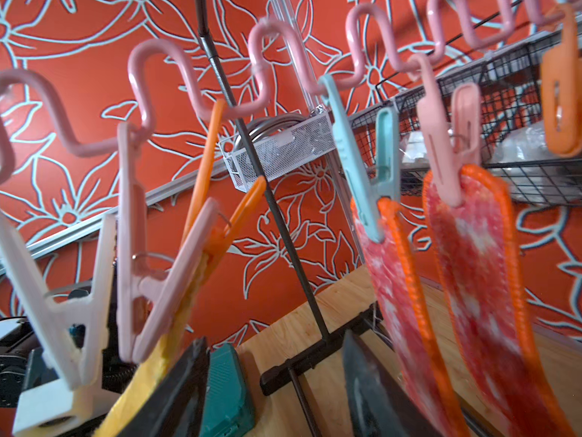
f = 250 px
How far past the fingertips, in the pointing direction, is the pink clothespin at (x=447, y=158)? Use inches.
2.1 in
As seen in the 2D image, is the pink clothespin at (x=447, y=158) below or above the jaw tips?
above
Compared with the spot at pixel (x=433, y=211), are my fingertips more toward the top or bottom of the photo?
bottom
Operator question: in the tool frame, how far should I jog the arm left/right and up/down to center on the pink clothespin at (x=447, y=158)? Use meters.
right 0.080 m and up 0.053 m
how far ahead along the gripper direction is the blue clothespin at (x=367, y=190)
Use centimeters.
4.0 cm
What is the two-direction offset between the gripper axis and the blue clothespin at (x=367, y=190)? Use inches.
right 1.6 in and up 1.7 in
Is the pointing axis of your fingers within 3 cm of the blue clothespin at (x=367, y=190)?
no
